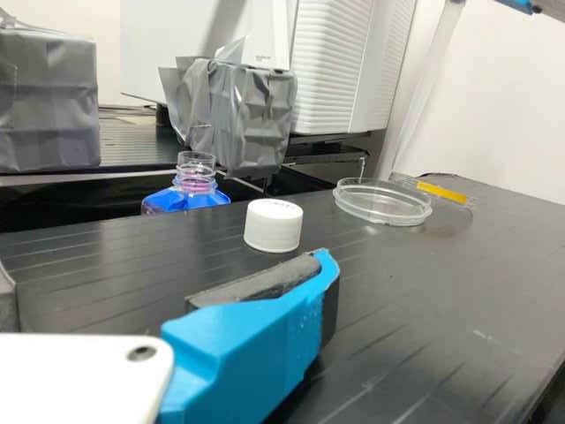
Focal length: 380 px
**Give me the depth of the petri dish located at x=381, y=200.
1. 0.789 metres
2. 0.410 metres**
2

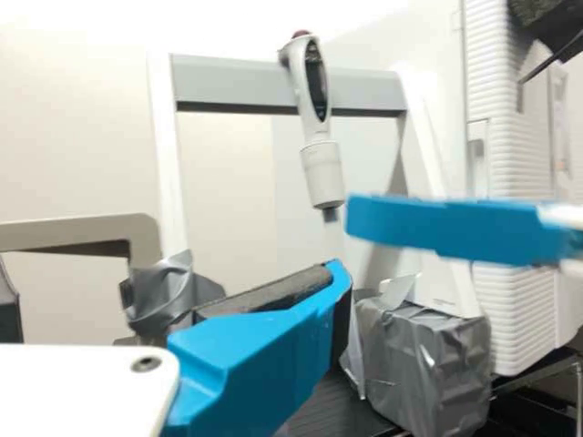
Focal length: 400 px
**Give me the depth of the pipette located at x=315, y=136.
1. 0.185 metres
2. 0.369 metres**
2

